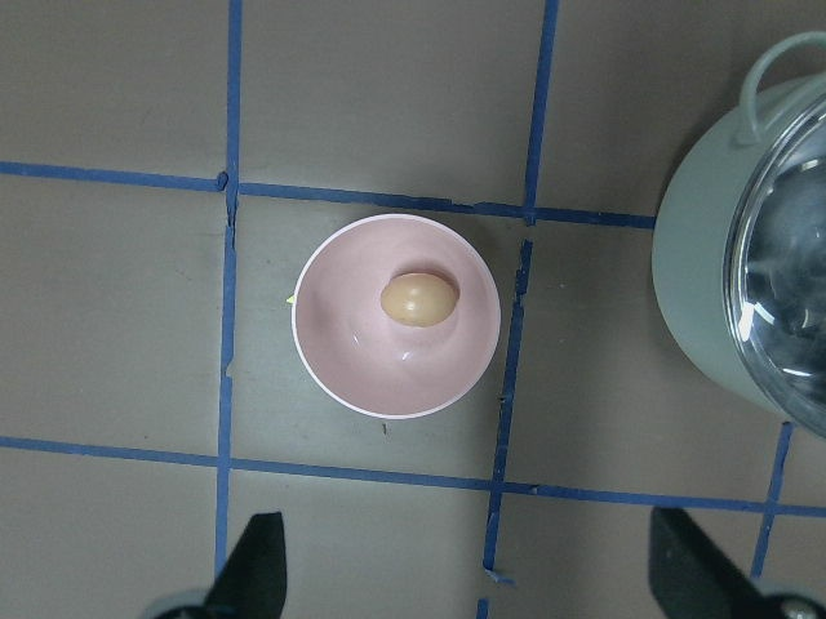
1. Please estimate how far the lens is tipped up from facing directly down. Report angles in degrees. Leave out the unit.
12
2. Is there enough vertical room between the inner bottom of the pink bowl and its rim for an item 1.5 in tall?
Yes
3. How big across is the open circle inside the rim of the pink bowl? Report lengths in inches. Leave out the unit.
5.5
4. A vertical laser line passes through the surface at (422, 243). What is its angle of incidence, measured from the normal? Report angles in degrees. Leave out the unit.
54
